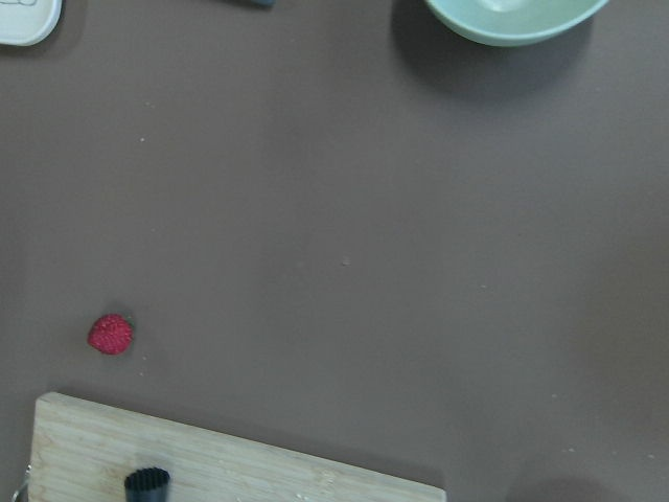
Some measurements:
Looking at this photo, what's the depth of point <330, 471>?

The camera is 35.2 centimetres from point <330, 471>.

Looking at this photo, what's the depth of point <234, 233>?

The camera is 37.5 centimetres from point <234, 233>.

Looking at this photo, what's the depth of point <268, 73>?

The camera is 36.5 centimetres from point <268, 73>.

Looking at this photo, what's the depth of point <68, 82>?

The camera is 39.6 centimetres from point <68, 82>.

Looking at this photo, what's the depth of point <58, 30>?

The camera is 39.6 centimetres from point <58, 30>.

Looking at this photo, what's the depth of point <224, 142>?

The camera is 37.3 centimetres from point <224, 142>.

